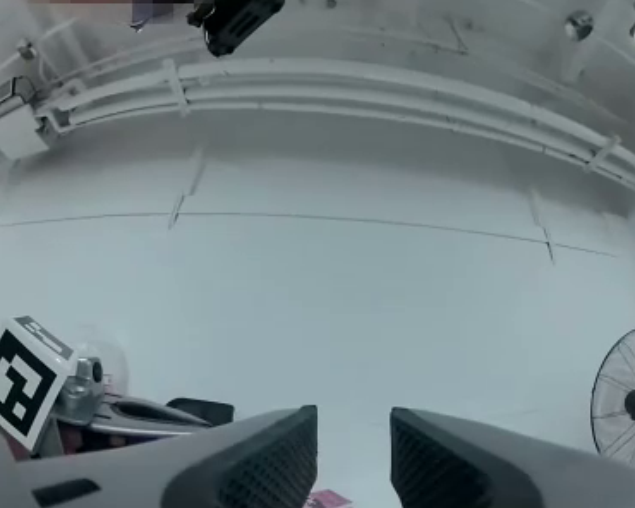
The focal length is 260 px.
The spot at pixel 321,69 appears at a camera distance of 1351 mm.
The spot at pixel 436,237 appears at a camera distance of 1502 mm.
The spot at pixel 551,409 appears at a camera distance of 960 mm.
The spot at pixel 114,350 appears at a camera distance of 1234 mm.
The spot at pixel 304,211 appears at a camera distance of 1608 mm.
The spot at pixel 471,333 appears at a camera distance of 1213 mm.
